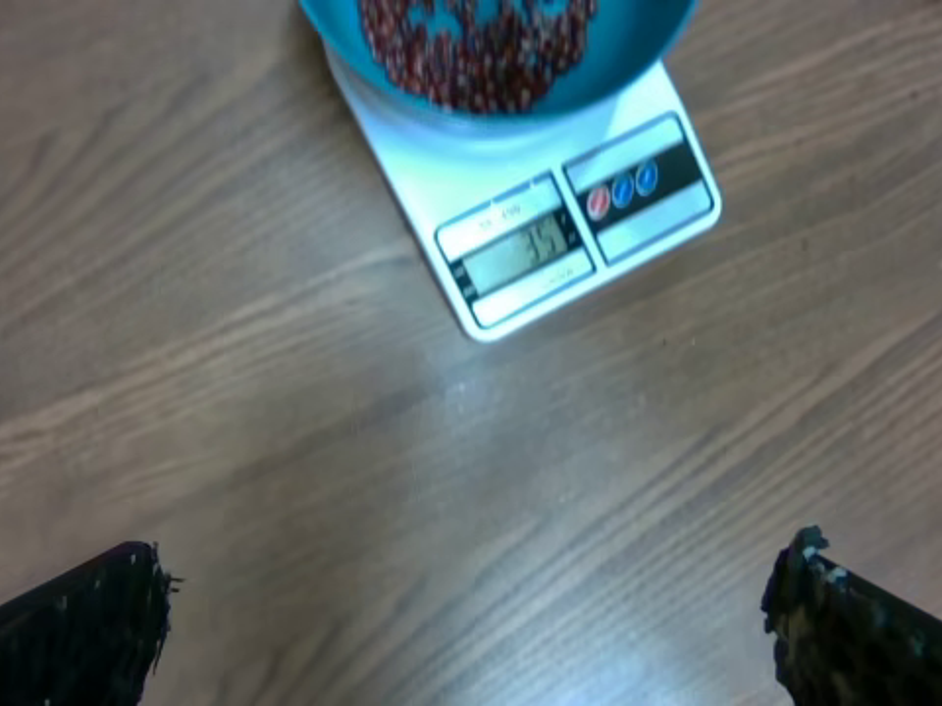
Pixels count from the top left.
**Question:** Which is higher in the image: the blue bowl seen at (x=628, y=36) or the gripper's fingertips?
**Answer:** the blue bowl seen at (x=628, y=36)

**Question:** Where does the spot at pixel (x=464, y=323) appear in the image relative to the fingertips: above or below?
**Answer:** above

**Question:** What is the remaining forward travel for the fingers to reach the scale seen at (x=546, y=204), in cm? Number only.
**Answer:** 24.9

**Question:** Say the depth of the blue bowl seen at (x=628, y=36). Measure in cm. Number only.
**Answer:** 28.6

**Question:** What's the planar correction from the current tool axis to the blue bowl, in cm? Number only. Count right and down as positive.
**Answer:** (6.8, -7.5)

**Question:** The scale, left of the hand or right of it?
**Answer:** right

